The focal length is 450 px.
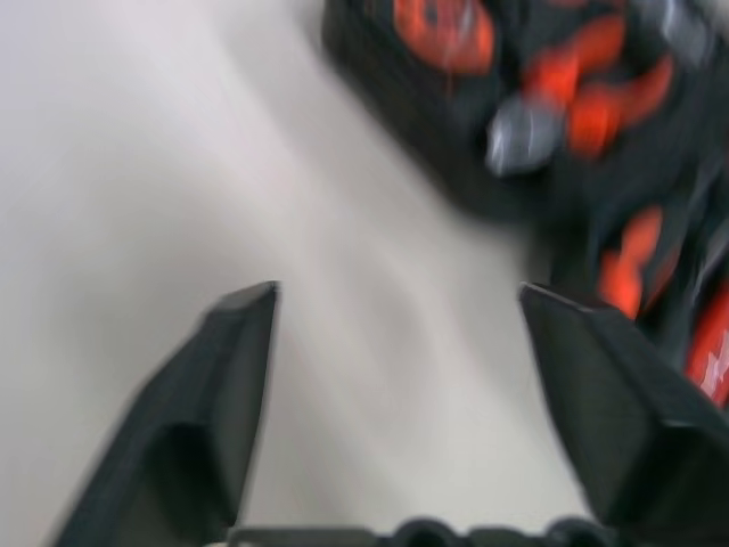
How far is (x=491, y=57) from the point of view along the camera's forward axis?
0.615 feet

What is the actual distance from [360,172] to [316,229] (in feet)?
0.096

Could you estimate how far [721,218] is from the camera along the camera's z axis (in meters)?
0.194

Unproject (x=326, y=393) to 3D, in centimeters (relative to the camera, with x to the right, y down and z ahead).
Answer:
(-1.1, 3.3, 12.6)

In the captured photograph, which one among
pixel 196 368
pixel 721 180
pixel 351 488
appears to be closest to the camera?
pixel 196 368

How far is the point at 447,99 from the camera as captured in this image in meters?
0.168

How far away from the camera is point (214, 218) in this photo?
13.9 cm

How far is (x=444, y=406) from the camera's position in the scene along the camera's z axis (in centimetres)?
13.5

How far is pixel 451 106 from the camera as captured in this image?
6.59 inches

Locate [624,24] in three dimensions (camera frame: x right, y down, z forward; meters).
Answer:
(0.136, -0.131, 0.232)

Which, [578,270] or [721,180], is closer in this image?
[578,270]

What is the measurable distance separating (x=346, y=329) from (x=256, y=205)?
4.9cm

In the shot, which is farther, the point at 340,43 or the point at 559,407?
the point at 340,43

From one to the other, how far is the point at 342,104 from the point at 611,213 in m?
0.115

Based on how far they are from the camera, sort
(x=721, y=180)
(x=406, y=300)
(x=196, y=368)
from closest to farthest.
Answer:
(x=196, y=368) → (x=406, y=300) → (x=721, y=180)

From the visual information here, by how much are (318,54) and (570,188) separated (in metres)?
0.112

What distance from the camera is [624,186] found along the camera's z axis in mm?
187

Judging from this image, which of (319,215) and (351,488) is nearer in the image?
(351,488)

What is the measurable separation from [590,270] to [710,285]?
0.189 ft

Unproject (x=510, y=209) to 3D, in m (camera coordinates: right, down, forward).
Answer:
(0.052, -0.024, 0.161)

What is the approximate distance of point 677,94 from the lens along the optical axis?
220mm

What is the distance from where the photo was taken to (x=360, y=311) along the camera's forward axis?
0.460 ft

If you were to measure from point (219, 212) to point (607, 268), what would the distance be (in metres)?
0.139
